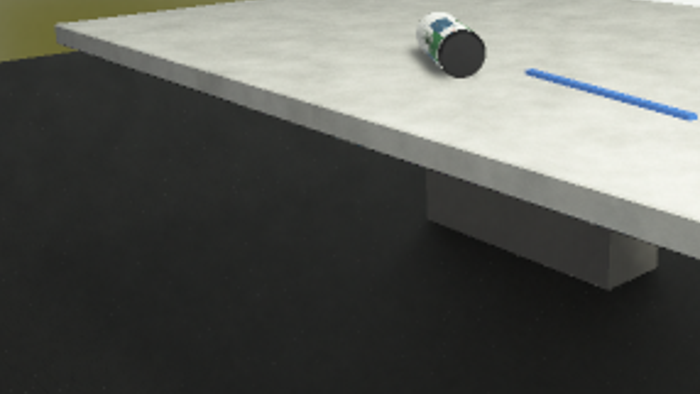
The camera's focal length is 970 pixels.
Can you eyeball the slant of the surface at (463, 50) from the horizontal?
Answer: 89°.
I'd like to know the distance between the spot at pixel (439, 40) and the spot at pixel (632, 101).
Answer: 23 cm.
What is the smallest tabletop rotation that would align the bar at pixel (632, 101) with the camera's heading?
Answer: 27°.
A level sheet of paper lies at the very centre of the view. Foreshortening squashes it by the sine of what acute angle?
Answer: 20°.
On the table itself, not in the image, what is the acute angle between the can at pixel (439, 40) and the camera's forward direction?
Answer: 6°.
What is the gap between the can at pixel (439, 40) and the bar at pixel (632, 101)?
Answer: 5 cm.
